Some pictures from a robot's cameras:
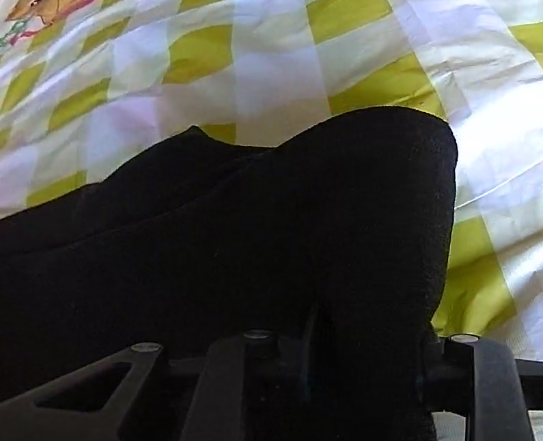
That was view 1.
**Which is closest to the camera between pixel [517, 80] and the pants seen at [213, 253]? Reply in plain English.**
The nearer one is the pants seen at [213, 253].

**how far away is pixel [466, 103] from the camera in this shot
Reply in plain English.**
It's roughly 9.3 in from the lens.

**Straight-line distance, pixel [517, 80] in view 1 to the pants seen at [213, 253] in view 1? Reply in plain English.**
Looks like 6.9 in.

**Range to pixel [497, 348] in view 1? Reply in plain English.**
Looks like 3.4 in.

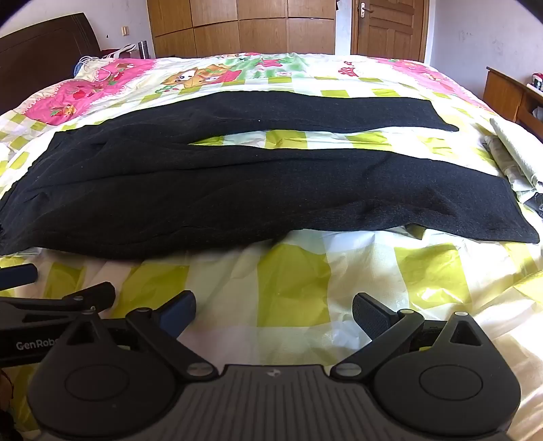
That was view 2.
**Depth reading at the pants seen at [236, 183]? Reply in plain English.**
Depth: 9.7 in.

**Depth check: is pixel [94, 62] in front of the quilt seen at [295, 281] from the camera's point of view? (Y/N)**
N

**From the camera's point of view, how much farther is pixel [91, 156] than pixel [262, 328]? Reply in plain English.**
Around 6.2 in, I think.

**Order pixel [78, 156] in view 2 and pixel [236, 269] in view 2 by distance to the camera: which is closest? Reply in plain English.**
Pixel [236, 269] in view 2, I think.

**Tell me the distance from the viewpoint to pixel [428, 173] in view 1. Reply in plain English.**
Roughly 5.7 in.

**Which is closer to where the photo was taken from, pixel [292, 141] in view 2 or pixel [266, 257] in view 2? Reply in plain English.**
The closer one is pixel [266, 257] in view 2.

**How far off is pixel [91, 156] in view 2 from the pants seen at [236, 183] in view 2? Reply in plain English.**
Straight line: 10.3 in.

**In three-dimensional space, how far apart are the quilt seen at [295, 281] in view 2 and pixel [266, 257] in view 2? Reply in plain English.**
roughly 1.1 in

